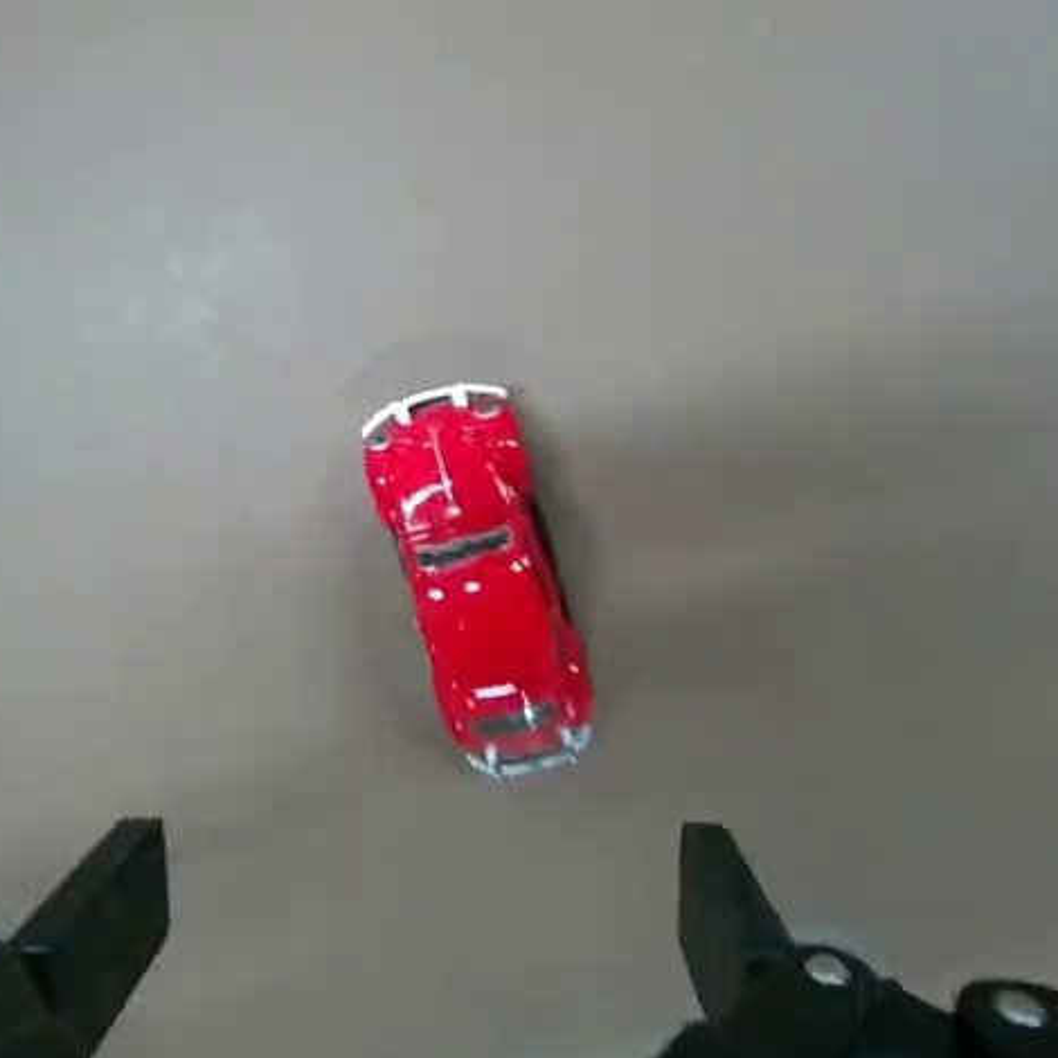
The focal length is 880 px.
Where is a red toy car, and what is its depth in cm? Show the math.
Pixel: (449, 467)
Edge pixels: (426, 393), (537, 769)
Size in the image = sqrt((537 - 426)^2 + (769 - 393)^2) = 392 px
Actual size: about 11.5 cm
Depth = focal length * actual size / size in the image = 880 * 11.5 / 392 = 25.8 cm
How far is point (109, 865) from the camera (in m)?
0.122
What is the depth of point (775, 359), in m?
0.250
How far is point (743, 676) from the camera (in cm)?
27.0
